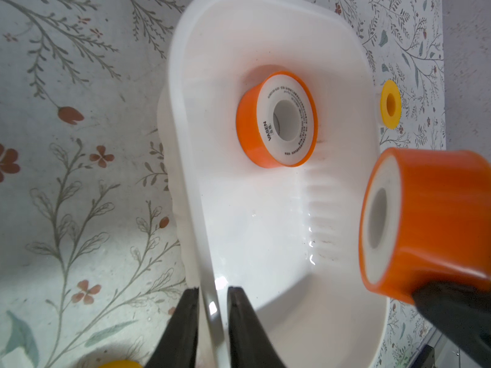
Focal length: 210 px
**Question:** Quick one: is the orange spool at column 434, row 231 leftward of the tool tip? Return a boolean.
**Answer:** false

